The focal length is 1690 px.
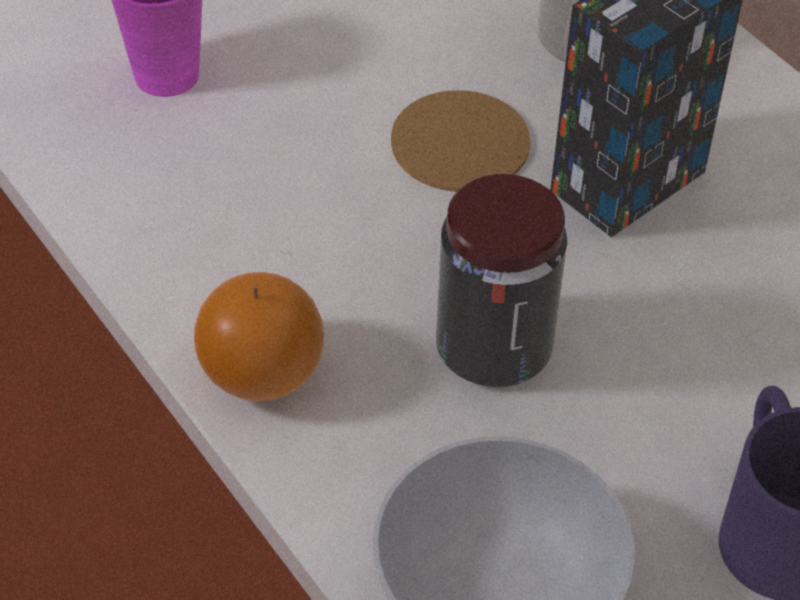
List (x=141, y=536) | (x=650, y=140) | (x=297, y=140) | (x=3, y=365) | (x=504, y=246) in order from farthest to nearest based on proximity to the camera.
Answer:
(x=3, y=365) > (x=141, y=536) > (x=297, y=140) > (x=650, y=140) > (x=504, y=246)

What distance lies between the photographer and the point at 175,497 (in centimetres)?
190.0

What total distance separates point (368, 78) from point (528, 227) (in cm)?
30.5

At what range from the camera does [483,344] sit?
102.6 centimetres

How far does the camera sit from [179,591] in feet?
5.98

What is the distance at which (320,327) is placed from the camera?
1.03 metres

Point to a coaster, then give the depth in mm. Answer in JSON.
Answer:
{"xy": [459, 138], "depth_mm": 1200}

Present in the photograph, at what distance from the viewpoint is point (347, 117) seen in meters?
1.22

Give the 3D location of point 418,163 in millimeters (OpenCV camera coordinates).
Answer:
(13, -96, 1184)

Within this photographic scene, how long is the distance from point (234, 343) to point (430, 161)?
0.823 ft

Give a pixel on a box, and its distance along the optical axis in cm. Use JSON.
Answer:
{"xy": [639, 103], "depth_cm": 105.6}

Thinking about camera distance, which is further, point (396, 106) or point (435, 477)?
point (396, 106)

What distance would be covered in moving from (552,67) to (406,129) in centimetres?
13.0

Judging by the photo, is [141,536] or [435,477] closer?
[435,477]

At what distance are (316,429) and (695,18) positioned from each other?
344mm

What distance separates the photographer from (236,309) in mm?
1007

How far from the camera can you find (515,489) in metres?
0.99

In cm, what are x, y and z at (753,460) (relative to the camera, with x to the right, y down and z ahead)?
(20.3, 9.2, 96.9)

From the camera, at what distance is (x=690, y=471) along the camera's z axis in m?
1.02
